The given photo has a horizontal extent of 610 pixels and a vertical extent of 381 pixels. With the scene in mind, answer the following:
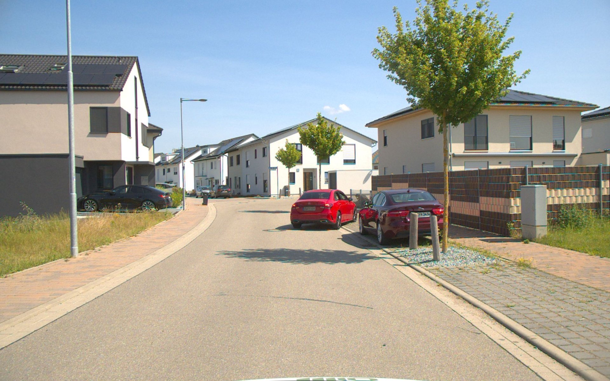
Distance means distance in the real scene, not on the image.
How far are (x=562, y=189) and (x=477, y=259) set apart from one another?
581 centimetres

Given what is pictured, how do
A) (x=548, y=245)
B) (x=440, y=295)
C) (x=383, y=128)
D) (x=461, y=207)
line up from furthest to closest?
(x=383, y=128), (x=461, y=207), (x=548, y=245), (x=440, y=295)

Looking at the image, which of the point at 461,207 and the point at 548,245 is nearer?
the point at 548,245

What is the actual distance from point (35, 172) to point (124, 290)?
20536 millimetres

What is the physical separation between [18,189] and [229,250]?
17487 millimetres

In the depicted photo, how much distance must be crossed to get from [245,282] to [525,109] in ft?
94.2

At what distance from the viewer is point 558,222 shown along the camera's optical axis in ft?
47.4

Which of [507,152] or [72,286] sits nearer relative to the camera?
[72,286]

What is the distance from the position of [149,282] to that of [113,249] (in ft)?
15.4

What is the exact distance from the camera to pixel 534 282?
26.0 ft

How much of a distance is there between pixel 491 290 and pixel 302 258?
15.6 feet

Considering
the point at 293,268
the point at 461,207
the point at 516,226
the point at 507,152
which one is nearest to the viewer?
the point at 293,268

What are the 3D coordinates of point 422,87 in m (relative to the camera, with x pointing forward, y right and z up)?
(10.56, 2.31, 1.96)

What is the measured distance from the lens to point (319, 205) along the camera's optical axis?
727 inches

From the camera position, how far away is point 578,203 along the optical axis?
1455cm

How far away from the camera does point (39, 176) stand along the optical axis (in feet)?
82.7

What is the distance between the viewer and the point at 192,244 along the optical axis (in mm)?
13996

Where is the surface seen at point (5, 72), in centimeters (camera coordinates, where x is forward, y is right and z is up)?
(2880, -1709, 614)

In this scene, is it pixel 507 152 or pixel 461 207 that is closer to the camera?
pixel 461 207

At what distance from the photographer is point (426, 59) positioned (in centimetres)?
1035

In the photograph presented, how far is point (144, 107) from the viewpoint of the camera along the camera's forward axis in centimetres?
3602

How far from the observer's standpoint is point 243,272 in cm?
925

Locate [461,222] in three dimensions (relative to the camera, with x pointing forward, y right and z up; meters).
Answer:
(17.78, 5.27, -1.17)
